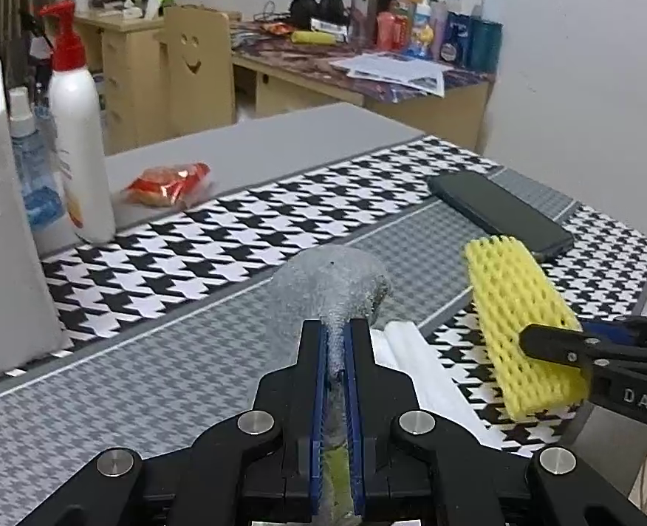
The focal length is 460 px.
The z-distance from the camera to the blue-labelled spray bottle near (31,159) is 33.5 centimeters.
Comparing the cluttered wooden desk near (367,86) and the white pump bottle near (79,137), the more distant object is the cluttered wooden desk.
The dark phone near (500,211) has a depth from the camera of 43.3 centimeters.
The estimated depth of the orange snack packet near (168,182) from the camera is 40.8 centimeters.
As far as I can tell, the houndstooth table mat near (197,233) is 38.5 centimeters from the camera.
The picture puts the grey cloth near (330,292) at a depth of 13.6 centimeters.
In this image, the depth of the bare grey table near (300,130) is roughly 60.5 centimeters.
